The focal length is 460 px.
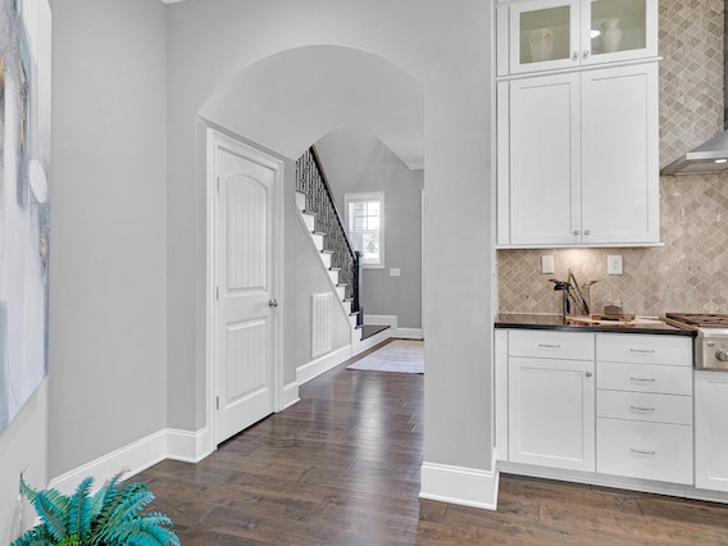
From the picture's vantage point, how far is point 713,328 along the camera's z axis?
2.41 meters

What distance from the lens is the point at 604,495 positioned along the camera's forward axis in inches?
98.6

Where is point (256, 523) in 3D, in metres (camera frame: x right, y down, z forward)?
(-0.52, 1.22, 2.25)

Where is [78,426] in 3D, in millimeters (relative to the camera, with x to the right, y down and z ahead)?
(-1508, 810, 2458)

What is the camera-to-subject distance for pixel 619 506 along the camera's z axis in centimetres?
238

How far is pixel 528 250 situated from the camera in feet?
10.6

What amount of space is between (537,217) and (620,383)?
106 centimetres

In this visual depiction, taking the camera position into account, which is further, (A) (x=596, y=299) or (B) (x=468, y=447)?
(A) (x=596, y=299)

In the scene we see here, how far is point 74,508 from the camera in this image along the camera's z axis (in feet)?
4.17

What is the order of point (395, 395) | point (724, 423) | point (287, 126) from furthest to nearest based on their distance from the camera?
1. point (395, 395)
2. point (287, 126)
3. point (724, 423)

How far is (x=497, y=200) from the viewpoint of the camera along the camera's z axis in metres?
2.92

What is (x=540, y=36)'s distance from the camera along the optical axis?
286 centimetres

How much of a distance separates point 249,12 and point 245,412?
2793 millimetres

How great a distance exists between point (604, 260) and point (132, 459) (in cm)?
327

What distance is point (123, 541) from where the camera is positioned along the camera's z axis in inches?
48.1

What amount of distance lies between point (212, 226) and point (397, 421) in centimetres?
209

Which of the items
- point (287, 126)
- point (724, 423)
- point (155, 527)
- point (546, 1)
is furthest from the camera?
point (287, 126)

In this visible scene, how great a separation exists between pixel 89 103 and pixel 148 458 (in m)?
2.12

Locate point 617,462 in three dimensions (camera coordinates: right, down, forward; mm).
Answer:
(1392, 1039, 2529)

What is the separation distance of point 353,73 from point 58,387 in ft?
8.12

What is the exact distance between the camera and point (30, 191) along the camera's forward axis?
1466 millimetres

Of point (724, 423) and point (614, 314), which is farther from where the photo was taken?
point (614, 314)

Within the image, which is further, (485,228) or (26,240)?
(485,228)
